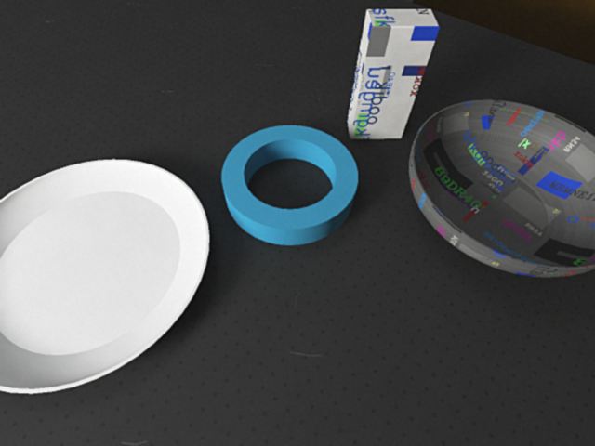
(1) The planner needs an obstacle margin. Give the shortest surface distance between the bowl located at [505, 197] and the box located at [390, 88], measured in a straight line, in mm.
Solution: about 24mm
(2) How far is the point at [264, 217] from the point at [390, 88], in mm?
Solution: about 155mm
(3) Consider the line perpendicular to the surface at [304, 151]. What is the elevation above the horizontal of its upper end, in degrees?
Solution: about 0 deg
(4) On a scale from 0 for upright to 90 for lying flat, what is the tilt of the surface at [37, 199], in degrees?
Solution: about 62 deg
